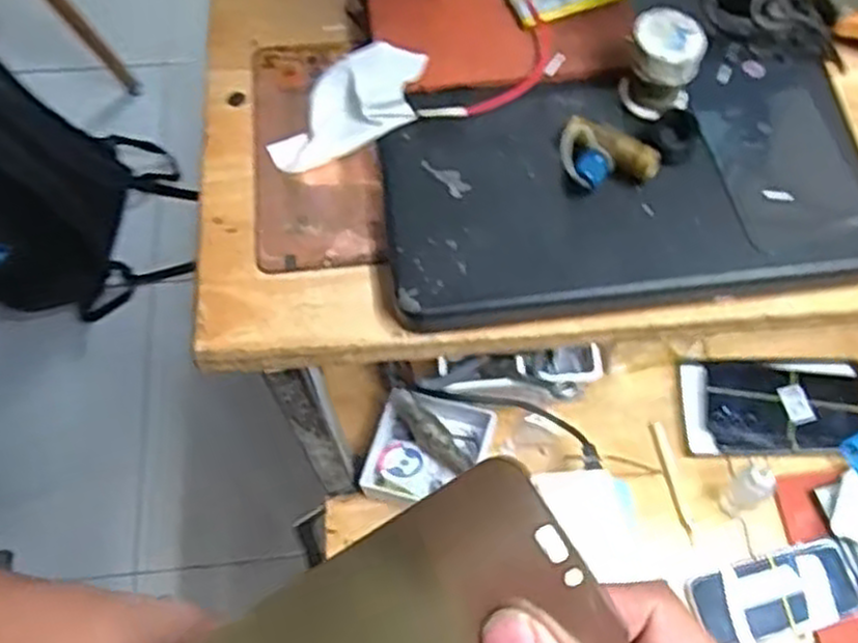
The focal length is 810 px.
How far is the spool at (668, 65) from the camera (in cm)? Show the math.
Edge pixels: (675, 9), (648, 122)
Physical size ≈ 6.1 cm
Size in pixels = √((675 − 648)² + (122 − 9)²) = 116 px
Depth = focal length × physical size ÷ size in pixels = 810 × 6.1 ÷ 116 = 42.6 cm
